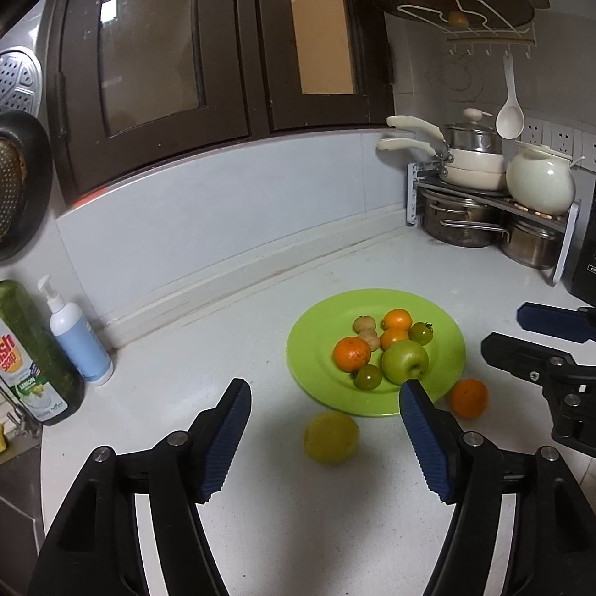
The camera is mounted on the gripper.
In this shot, the vertical image direction of the yellow-green fruit at (332, 433) with respect to the green plate at (327, 321) is down.
the yellow-green fruit at (332, 433) is the destination; in depth from the camera, the green plate at (327, 321) goes closer
Answer: to be horizontally centred in the photo, the green apple at (405, 361) moves left.
For the green apple at (405, 361) to end up where the small orange at (352, 352) is, the camera-frame move is 0.05 m left, 0.01 m up and 0.03 m forward.
